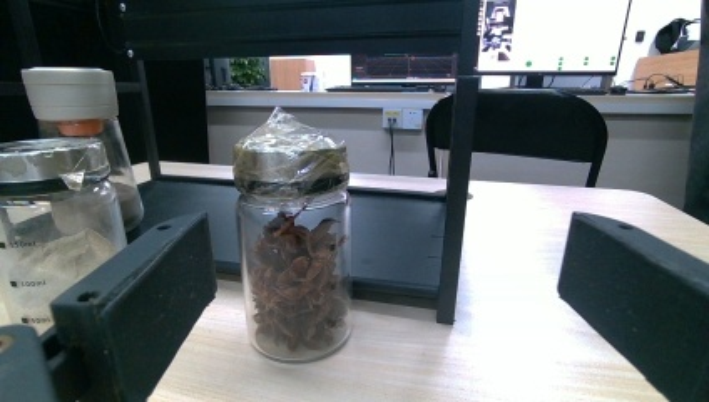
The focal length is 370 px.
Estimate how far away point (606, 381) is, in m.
0.201
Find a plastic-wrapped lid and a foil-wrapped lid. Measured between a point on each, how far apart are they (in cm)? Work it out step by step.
Plastic-wrapped lid: pixel (290, 163), depth ~ 18.4 cm
Foil-wrapped lid: pixel (51, 166), depth ~ 20.5 cm
Gap in the image plane ~ 14.0 cm
Depth gap = 20.5 - 18.4 = 2.1 cm
Distance = sqrt(gap in the image plane**2 + depth gap**2) = sqrt(14.0**2 + 2.1**2) = 14.2 cm
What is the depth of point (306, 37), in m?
0.417
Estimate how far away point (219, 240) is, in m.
0.354
